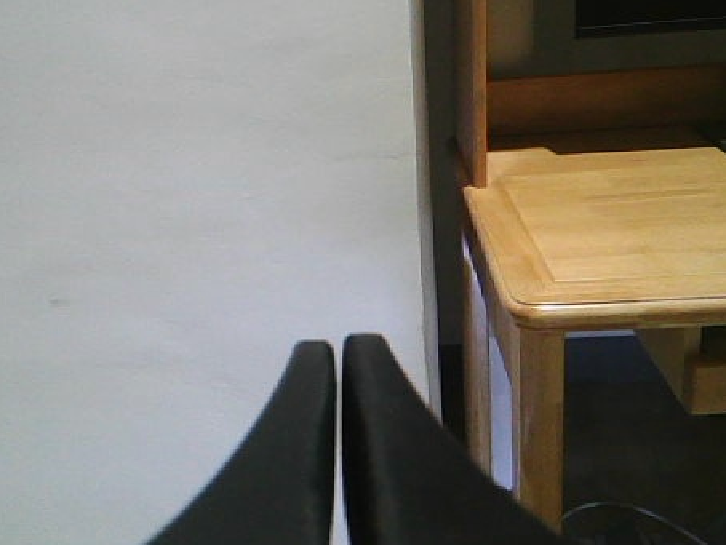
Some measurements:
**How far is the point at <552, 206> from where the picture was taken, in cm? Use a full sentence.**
Seen from the camera, the point at <552, 206> lies at a depth of 81.9 cm.

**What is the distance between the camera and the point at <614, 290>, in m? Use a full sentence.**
The point at <614, 290> is at a depth of 0.644 m.

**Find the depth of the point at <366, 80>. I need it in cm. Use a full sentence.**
The depth of the point at <366, 80> is 83.9 cm.

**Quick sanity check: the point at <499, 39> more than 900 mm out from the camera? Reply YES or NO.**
YES

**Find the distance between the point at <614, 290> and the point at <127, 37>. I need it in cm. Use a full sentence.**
The point at <127, 37> lies at a distance from the point at <614, 290> of about 55.1 cm.

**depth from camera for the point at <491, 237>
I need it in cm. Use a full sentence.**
Measured from the camera, the point at <491, 237> is 75.9 cm away.

